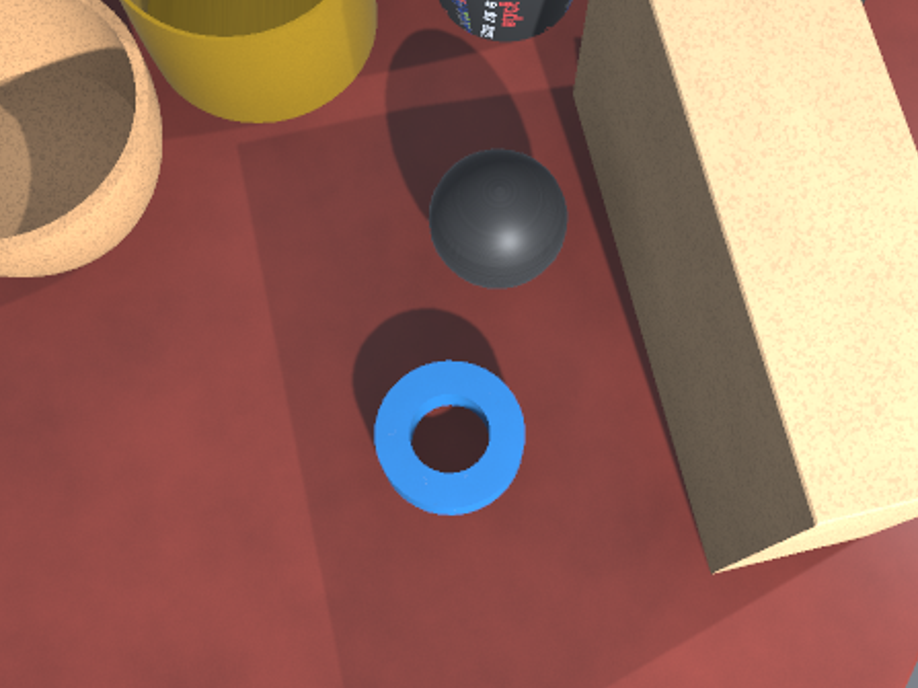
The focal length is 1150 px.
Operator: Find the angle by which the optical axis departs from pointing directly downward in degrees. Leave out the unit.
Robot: 16
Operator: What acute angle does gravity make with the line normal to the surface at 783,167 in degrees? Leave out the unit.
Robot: 0
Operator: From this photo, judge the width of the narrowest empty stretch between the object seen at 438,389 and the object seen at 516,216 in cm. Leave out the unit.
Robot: 3
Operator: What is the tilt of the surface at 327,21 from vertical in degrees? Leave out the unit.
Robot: 0
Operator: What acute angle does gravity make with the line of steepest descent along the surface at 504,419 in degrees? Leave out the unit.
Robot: 90
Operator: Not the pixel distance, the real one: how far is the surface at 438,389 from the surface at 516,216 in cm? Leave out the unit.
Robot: 8
